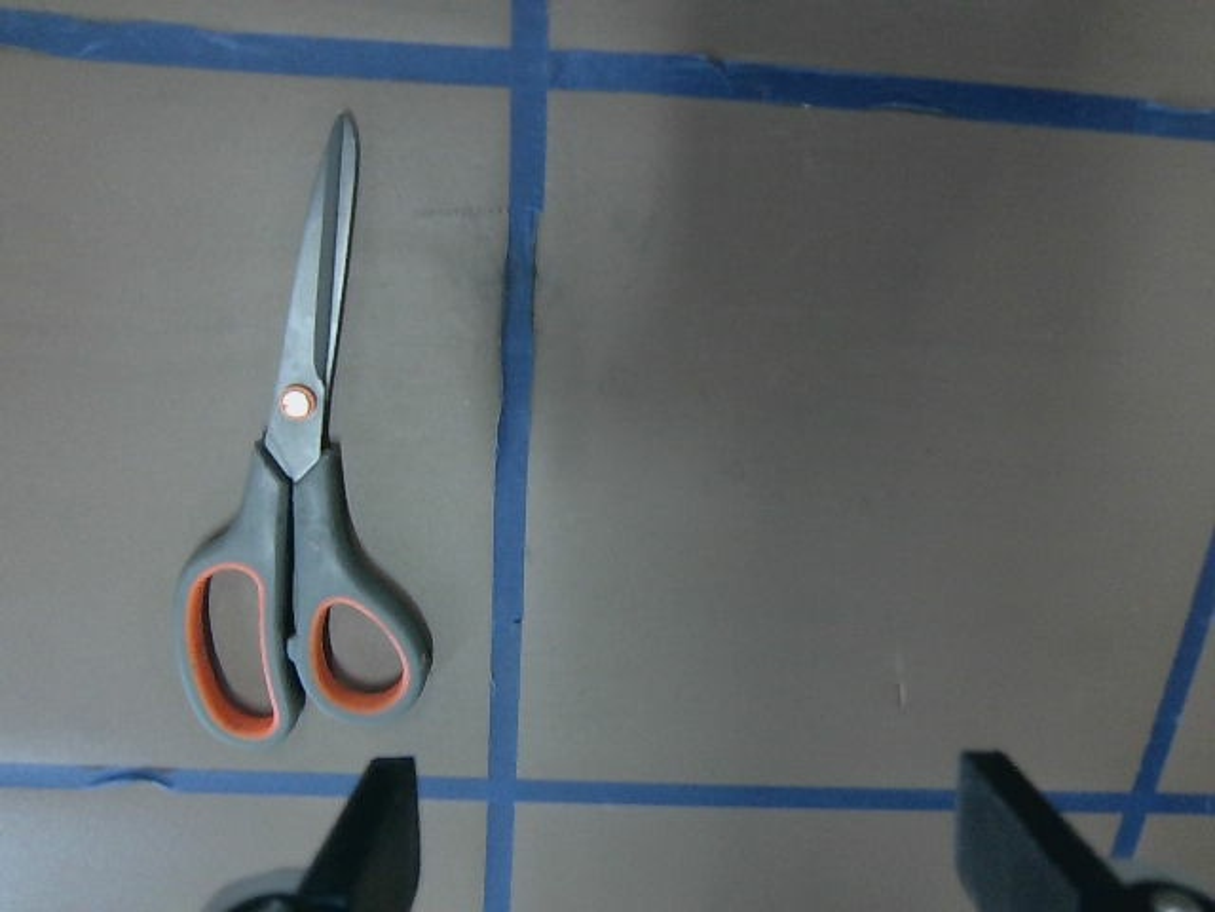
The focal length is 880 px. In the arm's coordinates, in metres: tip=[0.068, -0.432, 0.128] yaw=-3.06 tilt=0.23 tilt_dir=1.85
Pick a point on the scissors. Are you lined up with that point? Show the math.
Scissors: at (289, 540)
Going straight down, the gripper lands at: (633, 507)
Offset right in the picture ≈ -0.109 m
Offset up in the picture ≈ -0.007 m
Picture right, in the arm's axes = (cos(yaw), sin(yaw)) = (cos(-3.06), sin(-3.06)) = (-0.997, -0.082)
Picture up, in the arm's axes = (-sin(yaw), cos(yaw)) = (0.082, -0.997)
Move = offset right · picture right + offset up · picture up = -0.109 · (-0.997, -0.082) + (-0.007) · (0.082, -0.997) = (0.108, 0.016) m
Goal = tip + move = (0.068, -0.432) + (0.108, 0.016) = (0.176, -0.416) m
Distance to move = √(0.108² + 0.016²) = 0.109 m
Lined up (within 0.02 m)? 0.109 ≥ 0.02, so no
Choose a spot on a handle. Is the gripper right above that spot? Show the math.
Handle: at (251, 550)
Going straight down, the gripper lands at: (633, 507)
Offset right in the picture ≈ -0.120 m
Offset up in the picture ≈ -0.009 m
Picture right, in the arm's axes = (cos(yaw), sin(yaw)) = (cos(-3.06), sin(-3.06)) = (-0.997, -0.082)
Picture up, in the arm's axes = (-sin(yaw), cos(yaw)) = (0.082, -0.997)
Move = offset right · picture right + offset up · picture up = -0.120 · (-0.997, -0.082) + (-0.009) · (0.082, -0.997) = (0.119, 0.019) m
Goal = tip + move = (0.068, -0.432) + (0.119, 0.019) = (0.187, -0.413) m
Distance to move = √(0.119² + 0.019²) = 0.121 m
Lined up (within 0.02 m)? 0.121 ≥ 0.02, so no
